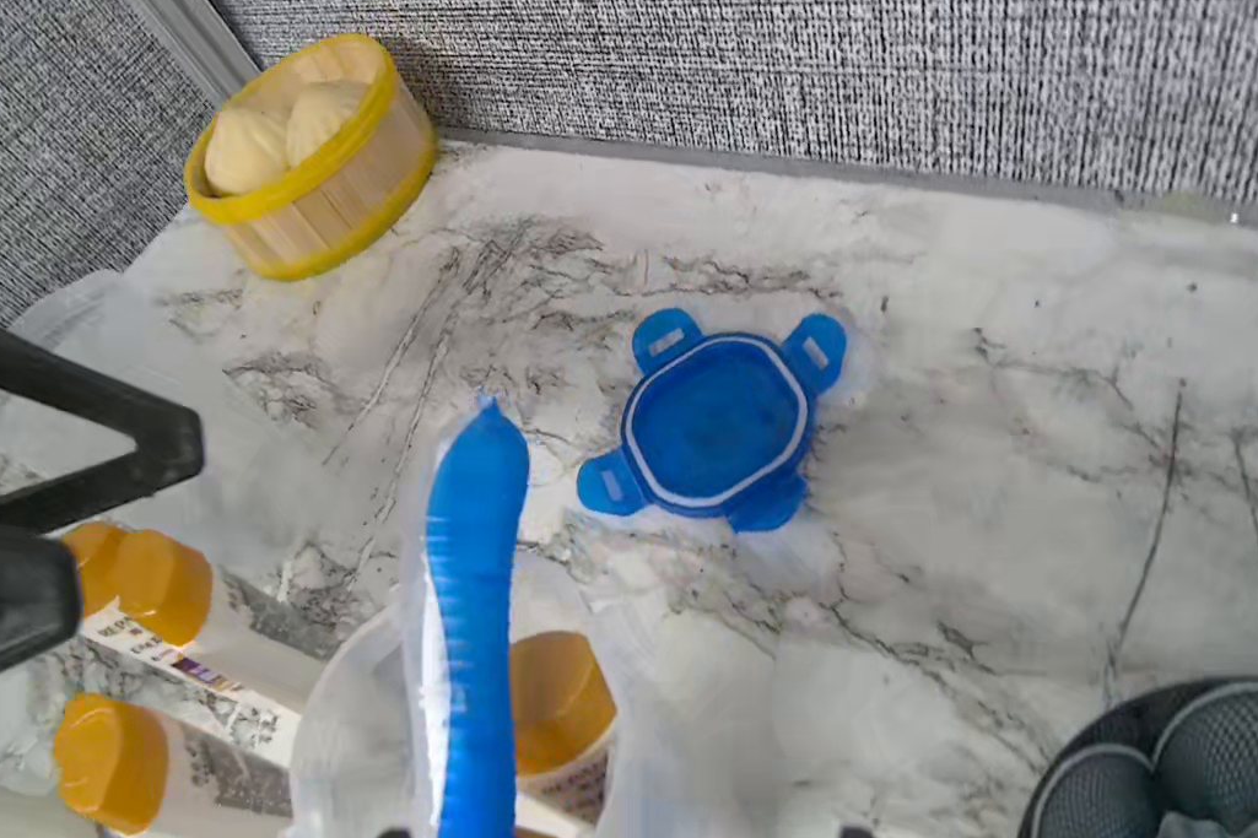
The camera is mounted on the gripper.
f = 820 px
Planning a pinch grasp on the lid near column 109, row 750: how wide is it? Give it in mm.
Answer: The lid near column 109, row 750: about 33 millimetres.
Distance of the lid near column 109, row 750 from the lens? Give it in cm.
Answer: 23.5 centimetres from the camera.
